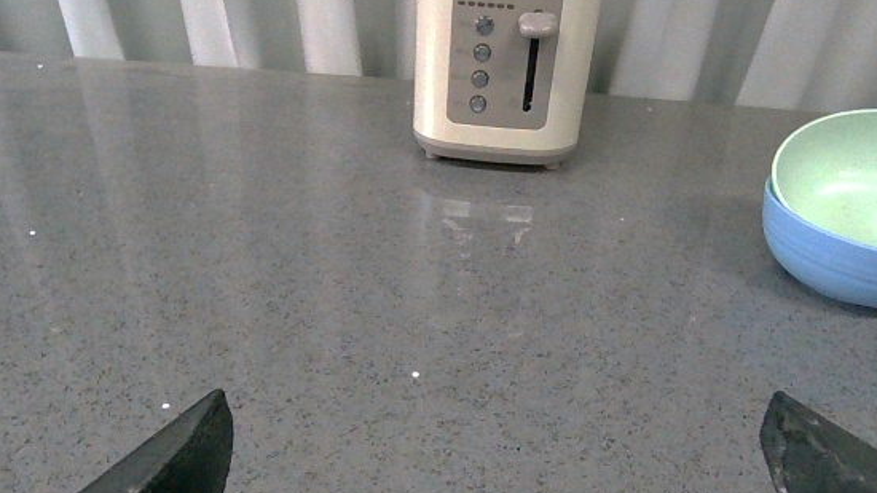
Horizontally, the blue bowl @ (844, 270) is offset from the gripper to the right.
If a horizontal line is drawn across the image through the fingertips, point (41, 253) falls above it.
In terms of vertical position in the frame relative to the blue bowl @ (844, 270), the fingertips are further down.
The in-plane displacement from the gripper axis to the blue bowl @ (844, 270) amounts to 23.2 centimetres right and 11.0 centimetres down.
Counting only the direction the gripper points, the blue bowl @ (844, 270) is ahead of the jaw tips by 24.4 centimetres.
